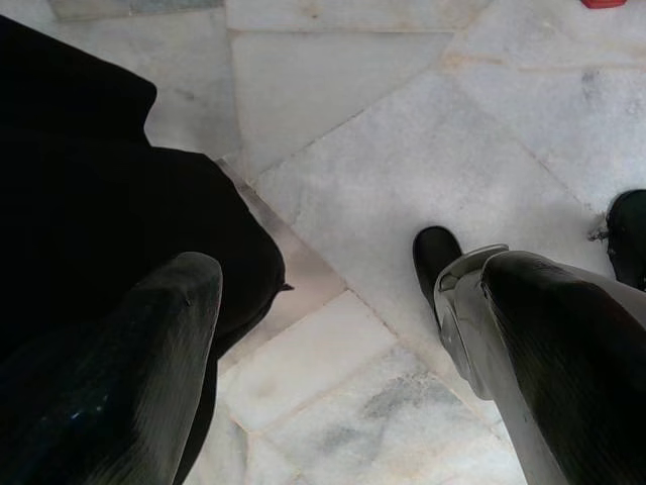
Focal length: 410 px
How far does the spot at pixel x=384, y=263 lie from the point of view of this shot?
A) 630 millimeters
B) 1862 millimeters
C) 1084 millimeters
A
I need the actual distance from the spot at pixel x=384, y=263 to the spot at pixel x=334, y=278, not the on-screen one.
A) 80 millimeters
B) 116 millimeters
A
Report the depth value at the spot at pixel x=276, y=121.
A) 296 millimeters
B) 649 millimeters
B
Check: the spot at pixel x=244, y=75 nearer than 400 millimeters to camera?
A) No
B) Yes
A
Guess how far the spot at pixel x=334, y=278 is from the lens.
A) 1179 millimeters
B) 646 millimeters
B
